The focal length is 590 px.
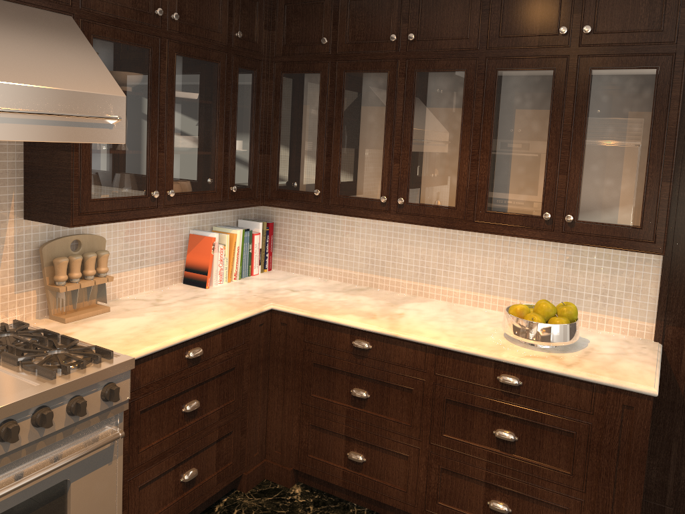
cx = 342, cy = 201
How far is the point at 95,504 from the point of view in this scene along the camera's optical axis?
2085 millimetres

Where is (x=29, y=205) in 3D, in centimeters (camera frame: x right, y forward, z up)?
(-126, 238, -2)

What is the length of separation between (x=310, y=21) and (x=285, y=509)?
2401 mm

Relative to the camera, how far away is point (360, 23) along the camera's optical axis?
2.94 meters

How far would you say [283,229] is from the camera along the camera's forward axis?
3.61 metres

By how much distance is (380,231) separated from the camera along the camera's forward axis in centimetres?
328

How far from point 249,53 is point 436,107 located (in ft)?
3.37

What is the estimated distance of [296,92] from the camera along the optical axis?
124 inches

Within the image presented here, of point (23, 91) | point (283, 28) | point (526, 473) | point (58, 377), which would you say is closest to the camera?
point (23, 91)

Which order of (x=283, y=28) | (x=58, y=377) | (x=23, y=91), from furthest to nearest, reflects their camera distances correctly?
1. (x=283, y=28)
2. (x=58, y=377)
3. (x=23, y=91)

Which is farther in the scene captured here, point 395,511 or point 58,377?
point 395,511

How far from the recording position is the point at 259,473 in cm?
295

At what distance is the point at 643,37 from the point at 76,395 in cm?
245

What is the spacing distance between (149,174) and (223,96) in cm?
60

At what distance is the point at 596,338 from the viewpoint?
2.63 m

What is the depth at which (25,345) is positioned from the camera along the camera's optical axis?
2.15 m

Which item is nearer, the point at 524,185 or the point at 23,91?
the point at 23,91

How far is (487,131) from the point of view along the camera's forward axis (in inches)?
104

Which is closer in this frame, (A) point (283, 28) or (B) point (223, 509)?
(B) point (223, 509)

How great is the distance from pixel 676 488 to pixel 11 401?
110 inches

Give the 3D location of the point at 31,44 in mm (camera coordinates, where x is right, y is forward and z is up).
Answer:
(-998, 1896, 503)

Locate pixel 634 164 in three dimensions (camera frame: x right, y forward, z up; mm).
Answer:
(1174, 2374, 145)

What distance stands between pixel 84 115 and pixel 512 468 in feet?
6.85
